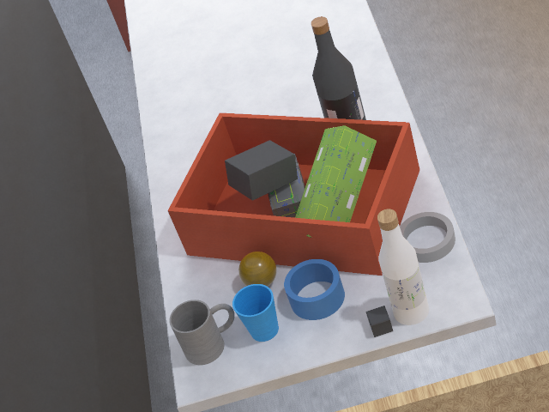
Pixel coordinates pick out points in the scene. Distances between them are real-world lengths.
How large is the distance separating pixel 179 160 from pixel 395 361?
986 millimetres

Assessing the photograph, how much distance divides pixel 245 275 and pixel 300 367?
0.202 m

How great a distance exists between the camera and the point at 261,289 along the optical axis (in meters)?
1.980

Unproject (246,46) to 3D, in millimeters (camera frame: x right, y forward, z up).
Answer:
(-61, 2593, 350)

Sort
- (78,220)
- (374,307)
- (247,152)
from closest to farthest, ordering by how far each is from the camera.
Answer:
(374,307)
(247,152)
(78,220)

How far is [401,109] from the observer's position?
2.322 metres

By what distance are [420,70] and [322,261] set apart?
76.98 inches

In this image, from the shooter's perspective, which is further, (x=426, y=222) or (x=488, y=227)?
(x=488, y=227)

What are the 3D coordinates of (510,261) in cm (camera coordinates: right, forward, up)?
(64.3, 320.5, -15.0)

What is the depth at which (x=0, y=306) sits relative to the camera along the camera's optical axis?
2.103 metres

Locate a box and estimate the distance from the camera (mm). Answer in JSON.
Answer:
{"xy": [261, 170], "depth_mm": 2069}

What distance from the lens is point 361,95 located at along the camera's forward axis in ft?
7.811

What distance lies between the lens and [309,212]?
2043 millimetres

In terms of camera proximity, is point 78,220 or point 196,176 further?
point 78,220

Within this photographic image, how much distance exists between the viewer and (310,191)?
6.786 feet

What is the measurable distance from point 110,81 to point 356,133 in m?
2.327

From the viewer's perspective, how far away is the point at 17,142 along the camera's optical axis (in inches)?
101.24

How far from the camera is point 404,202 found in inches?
83.36

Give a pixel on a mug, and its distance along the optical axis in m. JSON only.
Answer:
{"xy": [199, 330], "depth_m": 1.933}
